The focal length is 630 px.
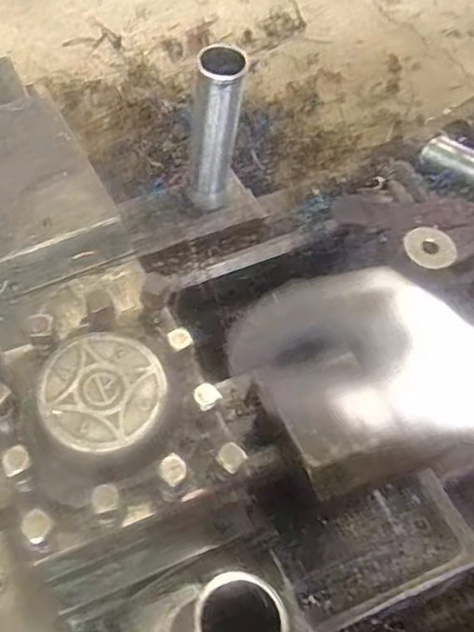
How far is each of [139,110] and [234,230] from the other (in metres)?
1.34

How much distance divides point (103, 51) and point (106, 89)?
0.18 meters

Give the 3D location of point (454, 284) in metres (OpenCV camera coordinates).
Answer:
(0.229, -0.034, 0.725)

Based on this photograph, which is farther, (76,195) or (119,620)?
(76,195)

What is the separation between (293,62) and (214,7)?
0.36 meters

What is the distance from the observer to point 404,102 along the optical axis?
2.08m

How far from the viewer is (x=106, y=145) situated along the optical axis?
1.80 metres

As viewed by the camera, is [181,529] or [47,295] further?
[47,295]

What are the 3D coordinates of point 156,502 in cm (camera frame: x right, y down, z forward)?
(-5.4, 12.2, 40.5)

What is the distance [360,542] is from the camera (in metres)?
0.58

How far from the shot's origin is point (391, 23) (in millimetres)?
2297

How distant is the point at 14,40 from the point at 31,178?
5.449 feet

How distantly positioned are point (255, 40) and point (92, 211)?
5.813 ft

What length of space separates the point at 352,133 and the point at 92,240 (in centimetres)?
149.9

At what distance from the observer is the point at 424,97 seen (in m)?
2.15

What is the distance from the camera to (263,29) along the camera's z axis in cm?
218.1

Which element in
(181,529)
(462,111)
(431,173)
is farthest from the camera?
(462,111)

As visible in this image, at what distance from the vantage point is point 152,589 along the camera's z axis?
1.677 ft

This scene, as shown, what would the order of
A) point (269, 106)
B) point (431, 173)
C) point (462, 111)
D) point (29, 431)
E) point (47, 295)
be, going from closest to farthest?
1. point (29, 431)
2. point (47, 295)
3. point (431, 173)
4. point (462, 111)
5. point (269, 106)

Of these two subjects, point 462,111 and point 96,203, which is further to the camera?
point 462,111

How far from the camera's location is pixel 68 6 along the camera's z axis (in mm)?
2174

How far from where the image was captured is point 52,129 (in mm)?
704

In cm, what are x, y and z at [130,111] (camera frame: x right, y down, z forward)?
(-34.5, -64.6, 195.1)
